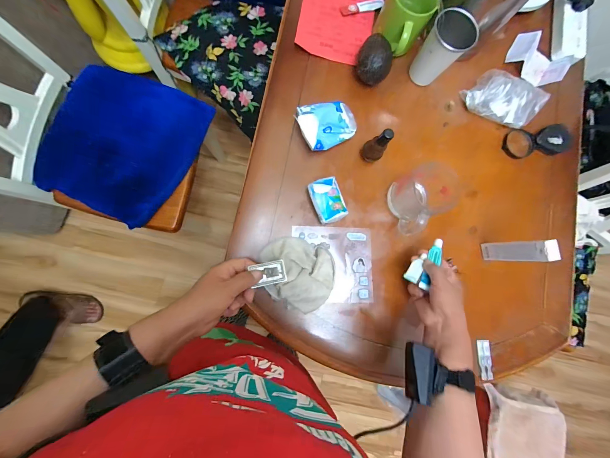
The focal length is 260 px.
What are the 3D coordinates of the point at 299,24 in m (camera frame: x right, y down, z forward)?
(-0.012, -0.402, 0.506)

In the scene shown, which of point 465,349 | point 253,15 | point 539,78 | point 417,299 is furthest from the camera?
point 253,15

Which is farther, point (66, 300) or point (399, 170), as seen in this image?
point (66, 300)

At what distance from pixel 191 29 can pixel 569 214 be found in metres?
1.117

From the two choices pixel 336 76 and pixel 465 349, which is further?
pixel 336 76

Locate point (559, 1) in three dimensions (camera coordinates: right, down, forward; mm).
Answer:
(563, -502, 567)

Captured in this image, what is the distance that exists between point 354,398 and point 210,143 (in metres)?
1.268

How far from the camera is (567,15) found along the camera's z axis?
22.06 inches

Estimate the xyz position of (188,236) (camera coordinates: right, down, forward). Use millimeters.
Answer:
(-550, 35, 1207)

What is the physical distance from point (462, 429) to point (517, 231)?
0.405 meters

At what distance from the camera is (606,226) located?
834 millimetres

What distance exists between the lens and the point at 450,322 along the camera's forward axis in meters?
0.376

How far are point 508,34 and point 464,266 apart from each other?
0.563m

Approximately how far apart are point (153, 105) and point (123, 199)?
0.919ft

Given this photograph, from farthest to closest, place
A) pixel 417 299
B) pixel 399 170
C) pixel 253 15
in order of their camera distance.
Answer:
pixel 253 15 → pixel 399 170 → pixel 417 299

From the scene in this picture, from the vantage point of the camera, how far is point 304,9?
51.1cm

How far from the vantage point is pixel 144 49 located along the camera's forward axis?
77.3cm

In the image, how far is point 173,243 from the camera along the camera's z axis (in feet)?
3.938

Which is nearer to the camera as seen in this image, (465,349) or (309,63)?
(465,349)

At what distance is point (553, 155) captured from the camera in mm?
540

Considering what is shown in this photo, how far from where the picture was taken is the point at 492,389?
36.43 inches

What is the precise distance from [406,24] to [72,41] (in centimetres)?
110.5

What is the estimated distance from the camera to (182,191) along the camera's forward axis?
779mm
